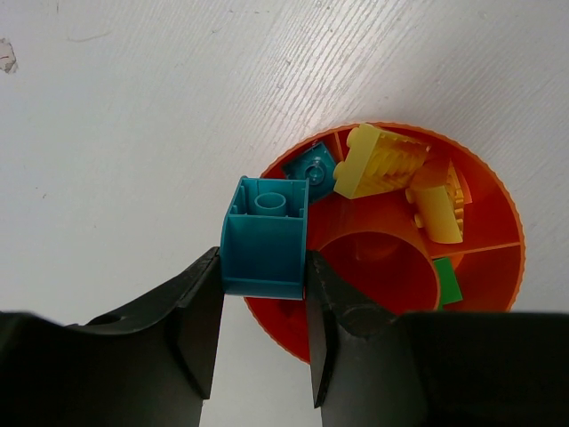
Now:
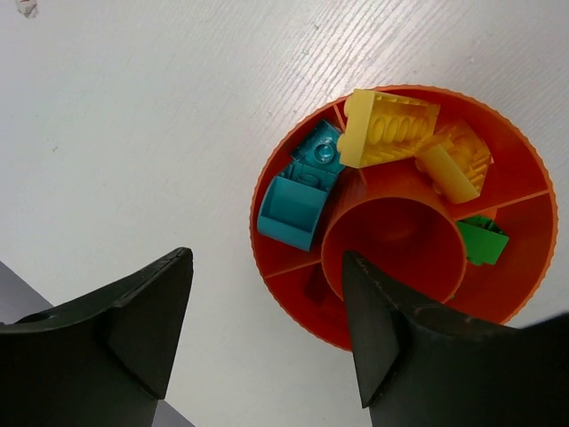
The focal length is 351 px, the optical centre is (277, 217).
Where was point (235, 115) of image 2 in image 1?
[217, 150]
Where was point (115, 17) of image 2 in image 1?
[93, 66]
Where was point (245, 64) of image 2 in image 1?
[223, 102]
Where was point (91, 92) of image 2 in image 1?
[75, 138]
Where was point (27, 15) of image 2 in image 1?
[7, 71]
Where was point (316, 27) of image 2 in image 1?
[288, 62]
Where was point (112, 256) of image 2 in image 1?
[109, 295]
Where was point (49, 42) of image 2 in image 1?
[31, 94]
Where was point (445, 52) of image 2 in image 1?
[413, 77]
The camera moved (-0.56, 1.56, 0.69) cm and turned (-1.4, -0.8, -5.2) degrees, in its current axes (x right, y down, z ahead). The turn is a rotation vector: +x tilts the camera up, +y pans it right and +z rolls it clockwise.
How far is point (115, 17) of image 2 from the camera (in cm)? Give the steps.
Same point in image 1: (93, 66)
Lens distortion: small
With the camera's turn undone = (93, 66) rotated by (1.4, 0.8, 5.2) degrees = (112, 41)
Shift in y = 41 - 17 = 24 px
Pixels from centre = 41 - 217 = -176 px
Depth = (focal length * move down - pixels from centre * move ahead) / shift = (351 * 1.56 - (-176) * 0.69) / 24 = (547.56 - (-121.44)) / 24 = 669 / 24 = 27.9 cm
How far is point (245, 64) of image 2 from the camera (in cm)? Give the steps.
Same point in image 1: (223, 102)
Lens distortion: small
With the camera's turn undone = (223, 102) rotated by (1.4, 0.8, 5.2) degrees = (239, 88)
Shift in y = 88 - 64 = 24 px
Pixels from centre = 88 - 217 = -129 px
Depth = (focal length * move down - pixels from centre * move ahead) / shift = (351 * 1.56 - (-129) * 0.69) / 24 = (547.56 - (-89.01)) / 24 = 636.57 / 24 = 26.5 cm
